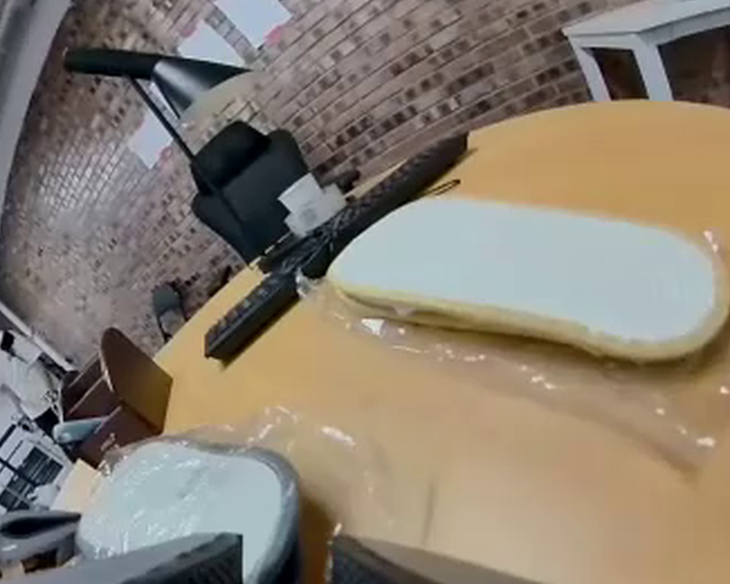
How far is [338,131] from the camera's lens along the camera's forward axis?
1548mm

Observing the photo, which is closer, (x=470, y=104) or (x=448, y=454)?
(x=448, y=454)

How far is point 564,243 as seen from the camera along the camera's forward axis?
6.42 inches

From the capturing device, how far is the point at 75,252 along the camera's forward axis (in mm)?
2199

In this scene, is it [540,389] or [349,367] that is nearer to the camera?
[540,389]

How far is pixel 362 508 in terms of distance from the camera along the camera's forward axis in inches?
5.11

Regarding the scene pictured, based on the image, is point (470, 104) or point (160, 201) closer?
point (470, 104)

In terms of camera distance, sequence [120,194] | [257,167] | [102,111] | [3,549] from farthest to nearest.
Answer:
[120,194]
[102,111]
[257,167]
[3,549]

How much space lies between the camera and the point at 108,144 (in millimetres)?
1670

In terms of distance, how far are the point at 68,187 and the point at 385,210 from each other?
2626 millimetres

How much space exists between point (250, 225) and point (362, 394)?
51.45 inches

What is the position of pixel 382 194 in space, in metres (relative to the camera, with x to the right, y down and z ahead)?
(0.024, -0.120, 0.427)

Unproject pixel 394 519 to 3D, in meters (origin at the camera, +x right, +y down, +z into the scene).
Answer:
(0.016, 0.090, 0.119)

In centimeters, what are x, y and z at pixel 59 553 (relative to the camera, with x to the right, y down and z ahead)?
(-25.0, 21.1, 15.2)

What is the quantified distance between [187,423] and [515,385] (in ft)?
0.994

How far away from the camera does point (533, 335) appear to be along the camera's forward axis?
5.75 inches

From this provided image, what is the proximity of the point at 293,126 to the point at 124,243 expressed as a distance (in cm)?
153.1

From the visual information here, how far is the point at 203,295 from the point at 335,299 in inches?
89.03

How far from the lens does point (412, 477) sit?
0.133 m

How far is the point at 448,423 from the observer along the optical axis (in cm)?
14.8

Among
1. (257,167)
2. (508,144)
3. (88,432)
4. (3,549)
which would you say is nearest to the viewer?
(3,549)

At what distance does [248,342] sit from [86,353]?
4166mm

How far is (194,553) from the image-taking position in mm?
67
